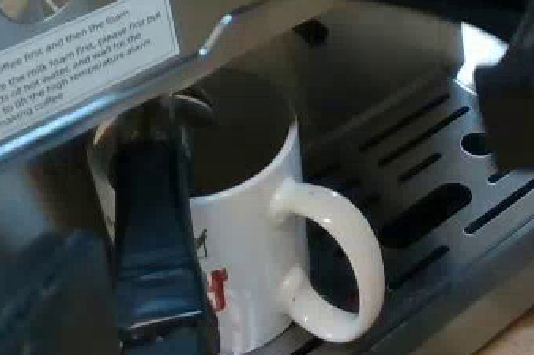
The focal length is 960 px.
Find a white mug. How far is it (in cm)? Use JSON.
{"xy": [248, 229], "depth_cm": 35.4}
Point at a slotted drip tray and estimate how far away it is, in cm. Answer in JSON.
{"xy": [470, 231], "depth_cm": 45.0}
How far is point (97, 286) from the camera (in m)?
0.112
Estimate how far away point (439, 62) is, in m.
0.542
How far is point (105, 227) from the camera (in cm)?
41.0
